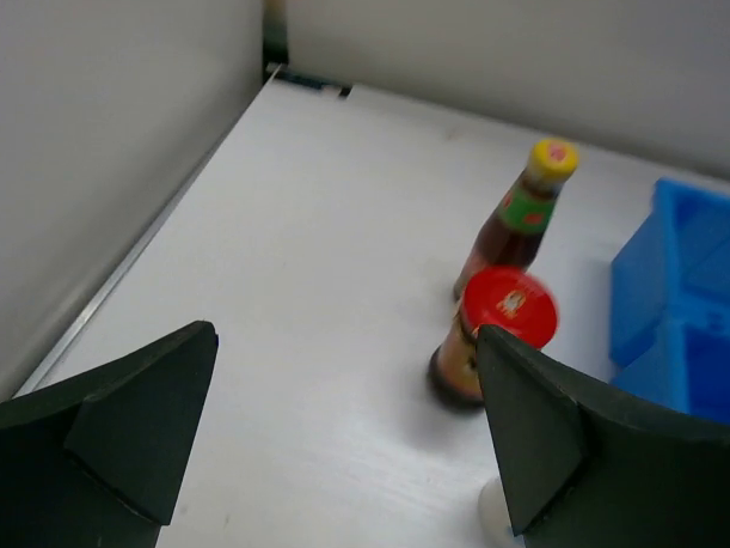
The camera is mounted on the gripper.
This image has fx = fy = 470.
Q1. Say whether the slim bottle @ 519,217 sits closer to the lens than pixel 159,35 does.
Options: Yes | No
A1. Yes

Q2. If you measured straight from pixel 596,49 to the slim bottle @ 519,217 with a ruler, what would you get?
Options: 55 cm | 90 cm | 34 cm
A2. 34 cm

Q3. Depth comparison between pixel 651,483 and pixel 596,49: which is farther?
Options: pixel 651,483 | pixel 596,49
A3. pixel 596,49

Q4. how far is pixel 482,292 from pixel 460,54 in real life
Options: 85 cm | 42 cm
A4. 42 cm

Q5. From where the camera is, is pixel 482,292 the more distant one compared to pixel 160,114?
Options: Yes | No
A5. No

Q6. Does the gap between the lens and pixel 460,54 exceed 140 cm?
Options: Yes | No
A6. No

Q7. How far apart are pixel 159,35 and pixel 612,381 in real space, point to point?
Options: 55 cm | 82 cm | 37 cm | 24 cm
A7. 55 cm

